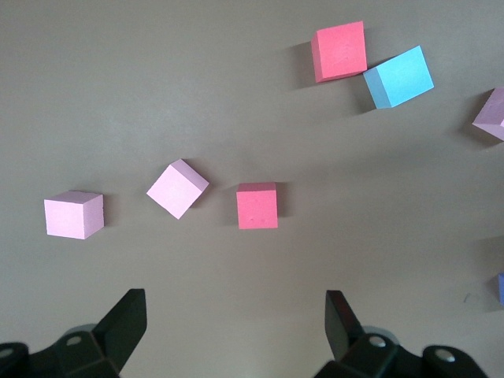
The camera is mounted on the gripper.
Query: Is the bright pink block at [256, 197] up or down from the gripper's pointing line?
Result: up
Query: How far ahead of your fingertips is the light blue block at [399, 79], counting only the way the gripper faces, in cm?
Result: 26.1 centimeters
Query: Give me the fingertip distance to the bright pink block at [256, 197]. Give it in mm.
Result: 300 millimeters
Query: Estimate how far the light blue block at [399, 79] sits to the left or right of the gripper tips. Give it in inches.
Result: right by 8.1 inches
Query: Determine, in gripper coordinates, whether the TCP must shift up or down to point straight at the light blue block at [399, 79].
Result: up
